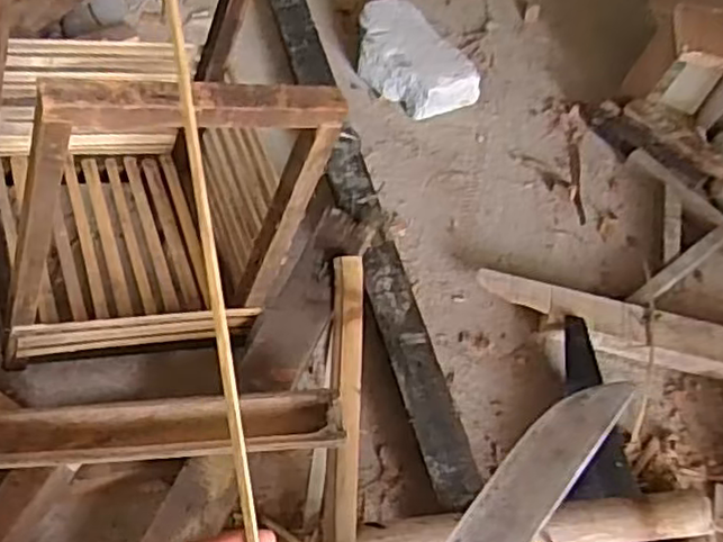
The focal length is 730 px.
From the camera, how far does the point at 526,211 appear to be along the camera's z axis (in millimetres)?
1113

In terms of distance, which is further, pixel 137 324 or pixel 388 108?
pixel 388 108

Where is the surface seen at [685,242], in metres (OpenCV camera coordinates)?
(0.421, -0.033, 1.090)

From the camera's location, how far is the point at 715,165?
44.28 inches

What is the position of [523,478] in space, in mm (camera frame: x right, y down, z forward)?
(72, 98, 356)

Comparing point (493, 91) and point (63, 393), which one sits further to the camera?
point (493, 91)

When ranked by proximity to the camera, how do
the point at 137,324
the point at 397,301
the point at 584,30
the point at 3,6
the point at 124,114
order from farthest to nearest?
the point at 584,30
the point at 397,301
the point at 137,324
the point at 3,6
the point at 124,114

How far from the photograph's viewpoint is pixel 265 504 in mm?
787

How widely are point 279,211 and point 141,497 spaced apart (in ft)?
1.13

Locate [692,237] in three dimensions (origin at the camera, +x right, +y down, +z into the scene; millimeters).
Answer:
(429, -39, 1091)

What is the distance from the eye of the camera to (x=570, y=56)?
1.34m

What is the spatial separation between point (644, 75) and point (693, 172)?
161 mm

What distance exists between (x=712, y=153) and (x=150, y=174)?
77.1cm

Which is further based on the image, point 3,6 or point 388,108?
point 388,108

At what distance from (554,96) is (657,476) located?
0.61 metres

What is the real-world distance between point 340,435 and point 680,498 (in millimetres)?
348

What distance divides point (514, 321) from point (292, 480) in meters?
0.37

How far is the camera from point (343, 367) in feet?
2.70

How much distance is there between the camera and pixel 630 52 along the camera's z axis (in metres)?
1.33

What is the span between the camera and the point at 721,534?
881mm

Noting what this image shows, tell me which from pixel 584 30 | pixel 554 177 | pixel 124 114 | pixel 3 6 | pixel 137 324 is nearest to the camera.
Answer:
pixel 124 114

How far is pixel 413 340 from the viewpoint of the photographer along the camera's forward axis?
88.2 cm

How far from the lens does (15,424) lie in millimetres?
669
